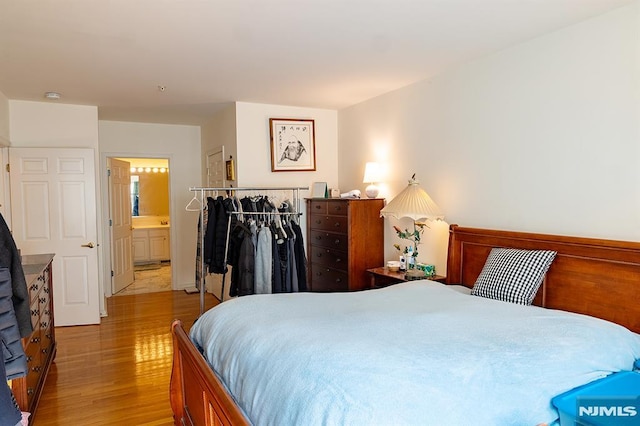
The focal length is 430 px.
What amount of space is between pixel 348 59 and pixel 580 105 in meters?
1.63

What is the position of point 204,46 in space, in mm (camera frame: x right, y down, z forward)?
(-799, -1151, 2980)

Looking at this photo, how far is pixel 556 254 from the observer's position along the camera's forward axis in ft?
8.89

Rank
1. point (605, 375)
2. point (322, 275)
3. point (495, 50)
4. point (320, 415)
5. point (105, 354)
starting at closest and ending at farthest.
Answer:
point (320, 415)
point (605, 375)
point (495, 50)
point (105, 354)
point (322, 275)

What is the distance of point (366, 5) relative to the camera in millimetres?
2373

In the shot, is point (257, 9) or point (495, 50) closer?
point (257, 9)

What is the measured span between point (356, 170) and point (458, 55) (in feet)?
6.58

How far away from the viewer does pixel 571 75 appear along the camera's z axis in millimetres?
2740

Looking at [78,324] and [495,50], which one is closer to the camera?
[495,50]

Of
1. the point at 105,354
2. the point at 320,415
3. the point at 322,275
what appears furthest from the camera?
the point at 322,275

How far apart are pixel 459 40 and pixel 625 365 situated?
2.17m

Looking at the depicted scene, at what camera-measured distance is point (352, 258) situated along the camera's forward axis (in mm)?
4336

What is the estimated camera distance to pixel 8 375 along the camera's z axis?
181 centimetres

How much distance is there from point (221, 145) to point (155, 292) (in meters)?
2.61

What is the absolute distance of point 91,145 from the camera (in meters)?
4.99

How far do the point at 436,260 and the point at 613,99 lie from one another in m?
1.86

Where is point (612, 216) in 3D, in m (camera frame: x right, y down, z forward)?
(1.72, 0.02, 2.53)

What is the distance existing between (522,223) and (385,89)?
197 centimetres

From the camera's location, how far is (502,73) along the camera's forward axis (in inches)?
126

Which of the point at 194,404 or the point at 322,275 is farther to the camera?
the point at 322,275

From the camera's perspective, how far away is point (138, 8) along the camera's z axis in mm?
2369

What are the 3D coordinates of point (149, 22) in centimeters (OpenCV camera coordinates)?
(-101, -113, 256)

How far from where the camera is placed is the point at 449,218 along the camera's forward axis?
371 cm
